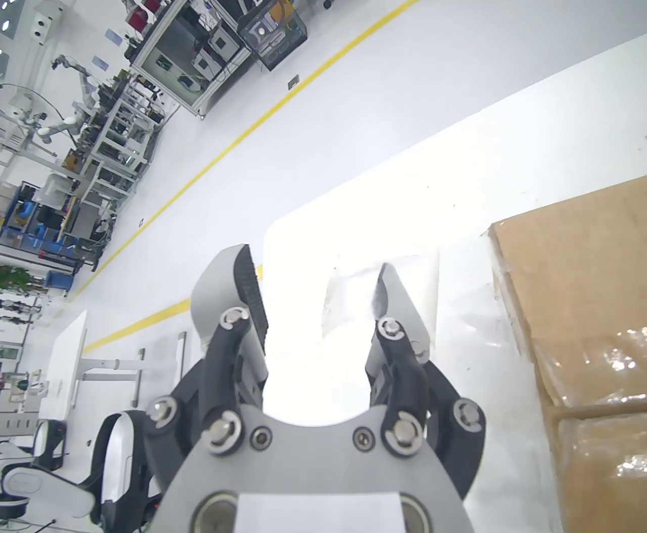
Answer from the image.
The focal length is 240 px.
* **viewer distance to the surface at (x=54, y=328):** 411.0 centimeters
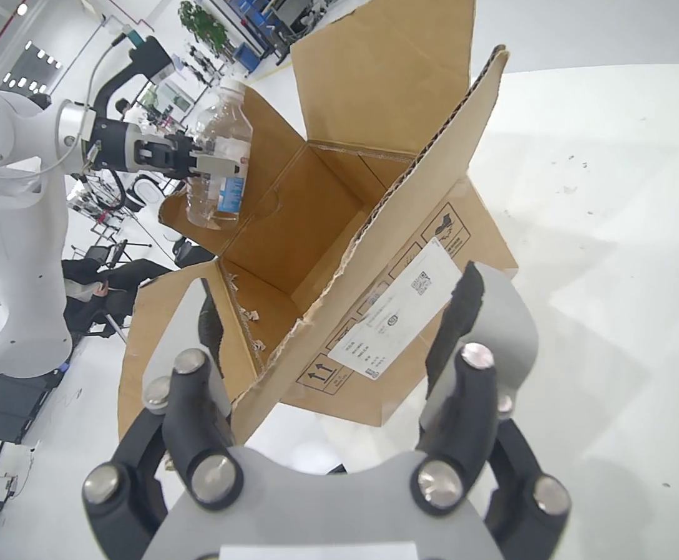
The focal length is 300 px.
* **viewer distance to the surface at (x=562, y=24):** 122.6 centimeters
